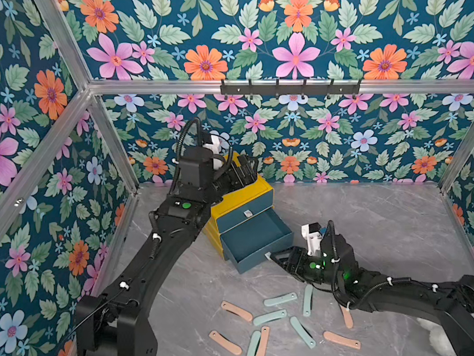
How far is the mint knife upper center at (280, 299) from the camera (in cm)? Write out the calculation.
Actual size ≈ 9.6 cm
Edge pixels: (264, 303), (297, 295)
Size in pixels = √((297 − 264)² + (303 − 295)²) = 34 px
Focal length ≈ 330 px
Distance = focal length × actual size / size in pixels = 330 × 9.6 / 34 = 93.2 cm
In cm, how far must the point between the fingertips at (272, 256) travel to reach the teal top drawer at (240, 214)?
14.2
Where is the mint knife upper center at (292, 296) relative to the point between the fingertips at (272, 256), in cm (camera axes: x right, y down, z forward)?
5.8, 12.6, 8.3
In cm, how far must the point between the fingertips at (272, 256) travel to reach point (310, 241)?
11.2
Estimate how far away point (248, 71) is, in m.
0.930
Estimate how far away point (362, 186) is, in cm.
122.8
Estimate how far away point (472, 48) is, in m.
0.885
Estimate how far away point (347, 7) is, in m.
0.799
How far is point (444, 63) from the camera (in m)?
0.912
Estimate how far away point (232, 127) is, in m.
1.075
